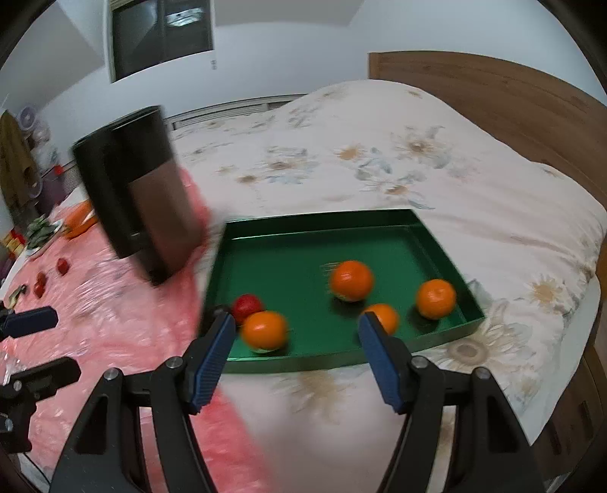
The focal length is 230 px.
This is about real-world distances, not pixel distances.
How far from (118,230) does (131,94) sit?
6.723 feet

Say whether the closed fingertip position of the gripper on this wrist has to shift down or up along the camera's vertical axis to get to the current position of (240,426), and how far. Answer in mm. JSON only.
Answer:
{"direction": "down", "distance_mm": 95}

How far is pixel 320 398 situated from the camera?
174mm

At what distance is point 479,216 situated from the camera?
0.335 meters

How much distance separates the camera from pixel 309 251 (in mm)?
324

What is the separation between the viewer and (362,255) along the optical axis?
31.3cm

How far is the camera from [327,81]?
159.9 cm

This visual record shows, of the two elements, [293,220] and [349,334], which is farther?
[293,220]

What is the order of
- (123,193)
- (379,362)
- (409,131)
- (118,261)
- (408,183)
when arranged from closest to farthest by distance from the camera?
(379,362) < (123,193) < (118,261) < (408,183) < (409,131)

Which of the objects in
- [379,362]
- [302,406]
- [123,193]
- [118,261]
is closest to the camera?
[379,362]

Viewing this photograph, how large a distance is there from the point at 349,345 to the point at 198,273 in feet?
0.695

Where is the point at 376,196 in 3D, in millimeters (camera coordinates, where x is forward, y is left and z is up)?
(417, -151, 111)

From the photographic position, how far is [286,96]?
1.657m

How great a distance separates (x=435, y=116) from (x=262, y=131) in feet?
2.174

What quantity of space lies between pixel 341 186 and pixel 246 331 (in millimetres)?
359

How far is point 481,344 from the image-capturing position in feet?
0.593

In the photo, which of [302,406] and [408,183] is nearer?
[302,406]

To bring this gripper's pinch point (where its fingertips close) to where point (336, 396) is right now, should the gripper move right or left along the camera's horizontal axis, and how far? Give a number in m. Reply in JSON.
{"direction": "right", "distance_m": 0.034}

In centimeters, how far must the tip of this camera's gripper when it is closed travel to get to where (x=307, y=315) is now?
12.0

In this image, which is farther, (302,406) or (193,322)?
(193,322)

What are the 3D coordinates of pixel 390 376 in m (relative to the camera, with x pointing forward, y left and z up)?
(0.072, -0.034, -0.044)

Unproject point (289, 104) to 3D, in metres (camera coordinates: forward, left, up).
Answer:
(1.053, 0.038, 0.793)

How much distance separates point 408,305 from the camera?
24.6 cm

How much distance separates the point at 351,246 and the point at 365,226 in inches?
2.19

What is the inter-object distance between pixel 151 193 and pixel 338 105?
0.750 metres

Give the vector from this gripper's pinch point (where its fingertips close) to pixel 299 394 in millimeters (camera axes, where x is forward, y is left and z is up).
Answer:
(48, -1, -86)

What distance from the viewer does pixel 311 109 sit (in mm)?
820
